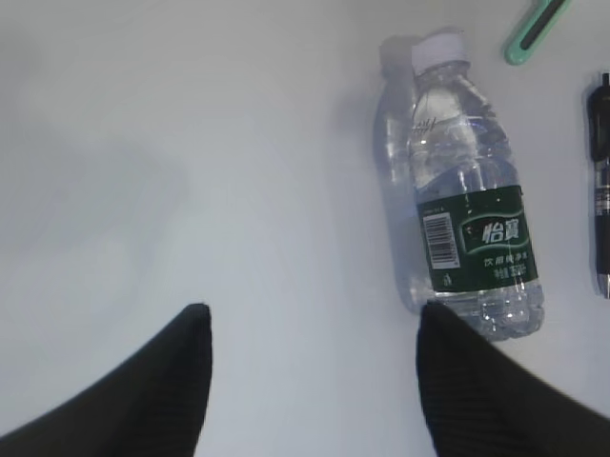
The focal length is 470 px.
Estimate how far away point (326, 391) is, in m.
0.309
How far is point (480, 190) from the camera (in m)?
0.259
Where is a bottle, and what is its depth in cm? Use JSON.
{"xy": [477, 243], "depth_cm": 25.7}
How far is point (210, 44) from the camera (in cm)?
32.0
